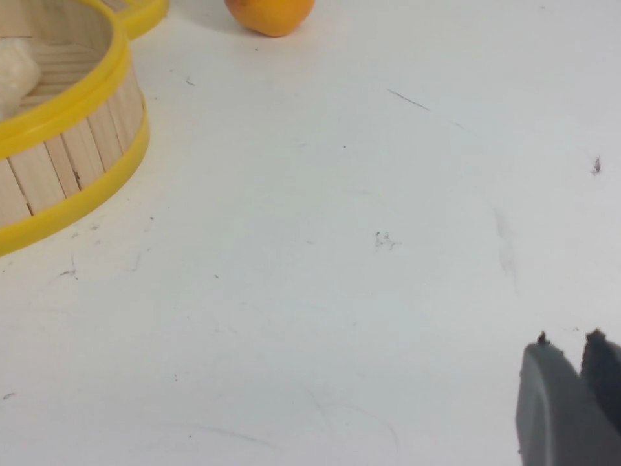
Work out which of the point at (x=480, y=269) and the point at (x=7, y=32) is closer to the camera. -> The point at (x=480, y=269)
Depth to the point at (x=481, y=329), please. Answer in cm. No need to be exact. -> About 27 centimeters
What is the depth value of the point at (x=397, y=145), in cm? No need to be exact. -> About 38 centimeters
